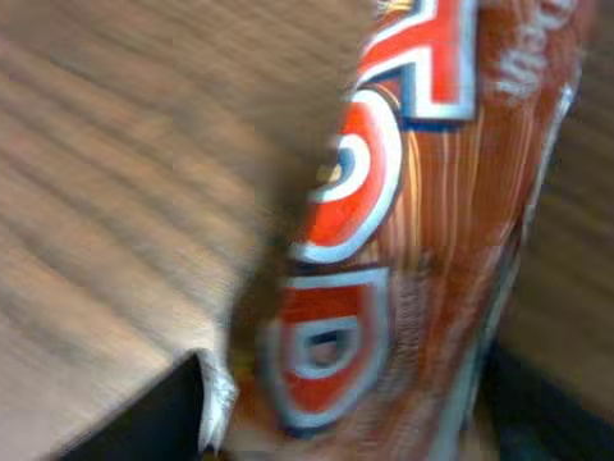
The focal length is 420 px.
Depth reading at the point at [349, 319]? No need to be exact. Don't use digits.
Seven centimetres.
For this image, determine the depth of the point at [311, 149]. No need to be exact. Don't use digits.
Ten centimetres.
Depth estimate for the point at [188, 67], please. No need to be exact. Don't use digits.
Eleven centimetres.
Of the point at [370, 228] and the point at [46, 410], which sits deeper in the scene?
The point at [46, 410].
need distance the point at [370, 228] to the point at [183, 284]
No need to be exact. Don't use digits.
Six centimetres.
